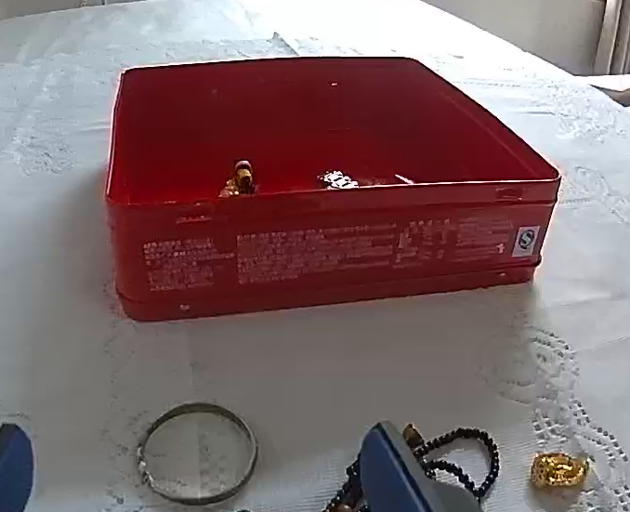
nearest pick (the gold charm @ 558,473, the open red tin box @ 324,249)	The gold charm.
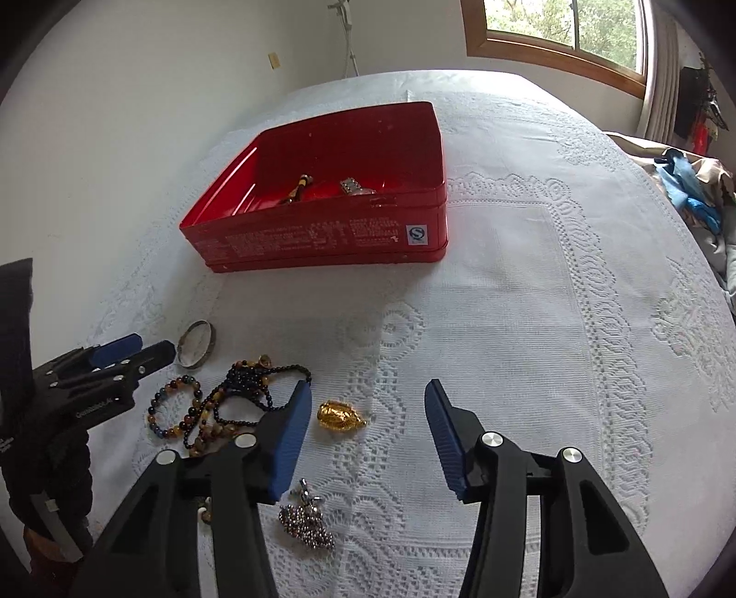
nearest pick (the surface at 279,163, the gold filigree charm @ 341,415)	The gold filigree charm @ 341,415.
